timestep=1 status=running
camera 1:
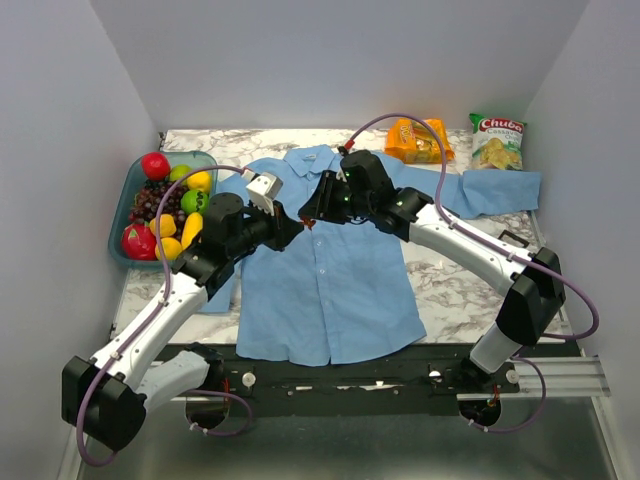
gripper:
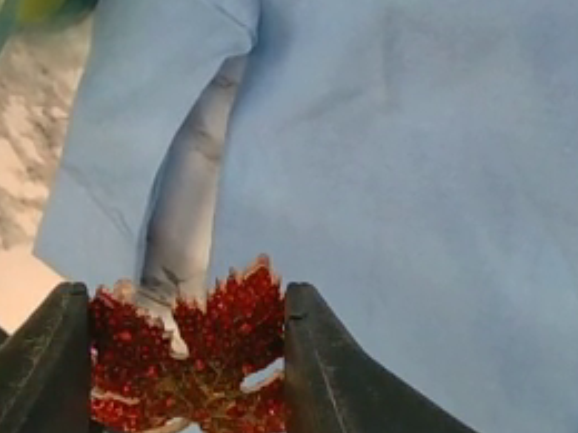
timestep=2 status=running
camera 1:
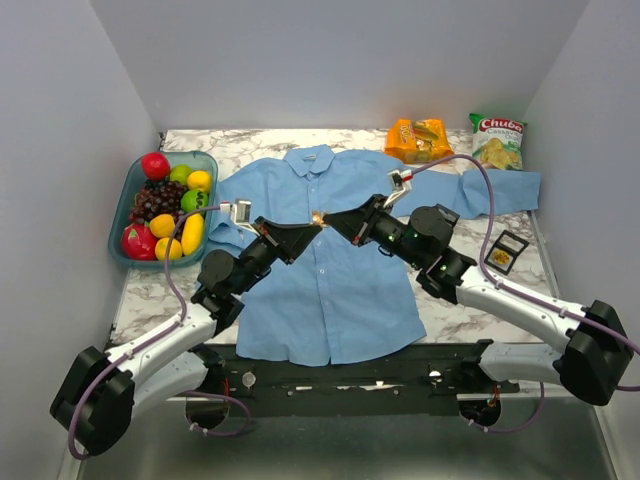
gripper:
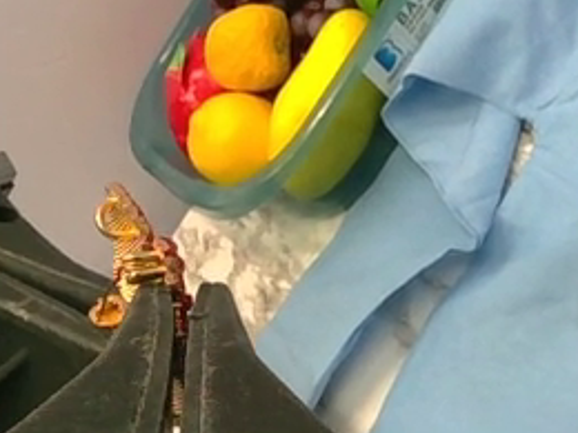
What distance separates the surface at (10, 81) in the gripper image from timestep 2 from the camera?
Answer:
Approx. 25.9 inches
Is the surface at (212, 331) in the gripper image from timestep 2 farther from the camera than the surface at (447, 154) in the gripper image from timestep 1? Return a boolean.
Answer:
False
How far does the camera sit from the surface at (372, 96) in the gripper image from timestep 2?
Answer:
Approx. 21.3 inches
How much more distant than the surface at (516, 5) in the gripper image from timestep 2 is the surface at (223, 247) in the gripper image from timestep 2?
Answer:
Approx. 7.0 inches
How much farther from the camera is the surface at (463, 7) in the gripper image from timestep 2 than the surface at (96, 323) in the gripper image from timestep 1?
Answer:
13.9 inches
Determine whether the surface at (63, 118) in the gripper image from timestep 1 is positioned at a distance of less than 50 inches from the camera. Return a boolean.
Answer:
True
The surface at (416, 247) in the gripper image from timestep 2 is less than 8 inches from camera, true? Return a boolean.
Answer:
False
